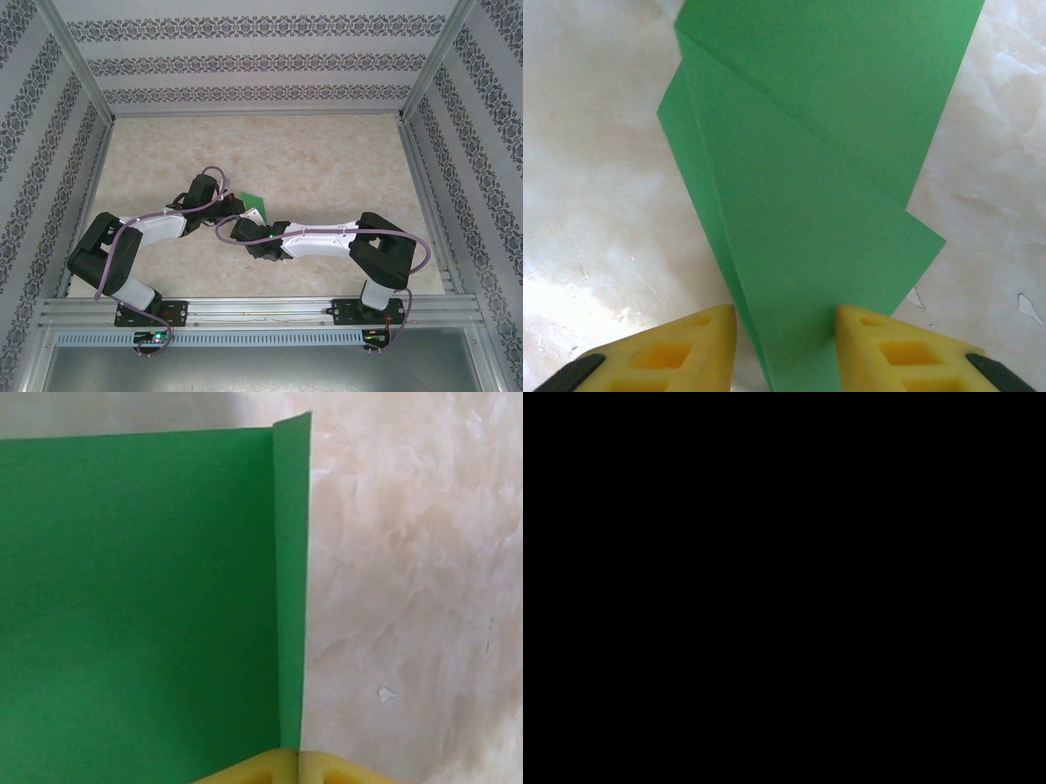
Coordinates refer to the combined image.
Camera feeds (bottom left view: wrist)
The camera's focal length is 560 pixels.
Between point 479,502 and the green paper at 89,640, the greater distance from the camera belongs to point 479,502.
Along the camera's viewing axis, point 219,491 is 15.8 centimetres out.
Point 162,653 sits 15.0 centimetres from the camera.
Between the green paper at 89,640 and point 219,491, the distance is 5.4 centimetres.
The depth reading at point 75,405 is 12.9 centimetres.
